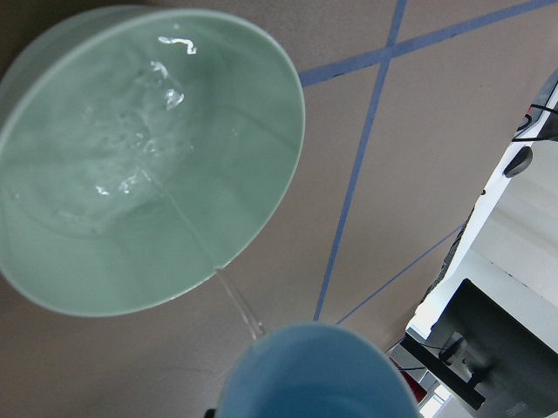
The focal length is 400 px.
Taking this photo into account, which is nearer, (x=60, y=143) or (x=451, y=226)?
(x=60, y=143)

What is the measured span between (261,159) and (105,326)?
13.7cm

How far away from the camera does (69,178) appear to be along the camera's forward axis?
0.527 feet

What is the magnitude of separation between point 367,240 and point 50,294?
355mm

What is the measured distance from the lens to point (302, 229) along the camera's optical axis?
32.8 centimetres

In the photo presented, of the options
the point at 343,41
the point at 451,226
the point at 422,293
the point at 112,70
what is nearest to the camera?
the point at 112,70

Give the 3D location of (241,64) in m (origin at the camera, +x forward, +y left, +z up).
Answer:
(0.161, 0.015, 0.057)

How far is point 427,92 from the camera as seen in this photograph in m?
0.335

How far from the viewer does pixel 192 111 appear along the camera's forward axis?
7.18 inches

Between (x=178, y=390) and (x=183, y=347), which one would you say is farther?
(x=178, y=390)

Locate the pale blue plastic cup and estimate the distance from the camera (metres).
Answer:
[314,370], 0.166 metres

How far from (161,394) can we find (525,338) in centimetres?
87.3

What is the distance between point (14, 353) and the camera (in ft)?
0.652

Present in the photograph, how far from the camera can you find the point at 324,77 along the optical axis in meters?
0.237

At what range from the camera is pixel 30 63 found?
11.5cm

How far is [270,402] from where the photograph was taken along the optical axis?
159 mm

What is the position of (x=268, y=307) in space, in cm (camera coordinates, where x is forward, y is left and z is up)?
(37.2, 1.0, -9.3)

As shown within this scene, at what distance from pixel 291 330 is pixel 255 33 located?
0.362 feet
